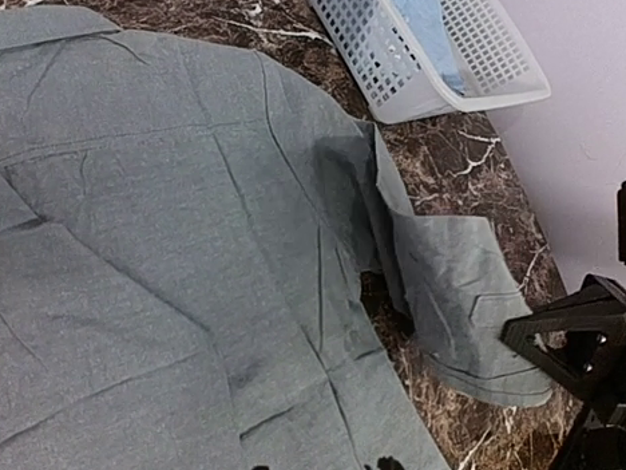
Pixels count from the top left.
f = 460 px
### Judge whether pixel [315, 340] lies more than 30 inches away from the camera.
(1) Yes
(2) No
(2) No

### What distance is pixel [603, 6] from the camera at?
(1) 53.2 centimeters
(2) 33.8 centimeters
(1) 53.2 centimeters

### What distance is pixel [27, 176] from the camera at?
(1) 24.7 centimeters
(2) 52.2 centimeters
(1) 24.7 centimeters

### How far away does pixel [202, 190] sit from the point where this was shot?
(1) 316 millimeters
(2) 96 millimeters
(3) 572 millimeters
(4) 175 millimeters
(1) 316 millimeters

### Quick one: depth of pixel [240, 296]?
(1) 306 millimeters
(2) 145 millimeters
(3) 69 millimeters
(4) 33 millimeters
(1) 306 millimeters

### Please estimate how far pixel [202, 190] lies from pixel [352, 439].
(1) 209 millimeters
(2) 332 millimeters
(1) 209 millimeters

